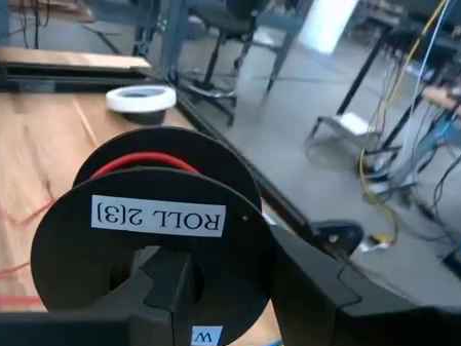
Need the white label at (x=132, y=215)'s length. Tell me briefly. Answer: Approximately 1.4 inches.
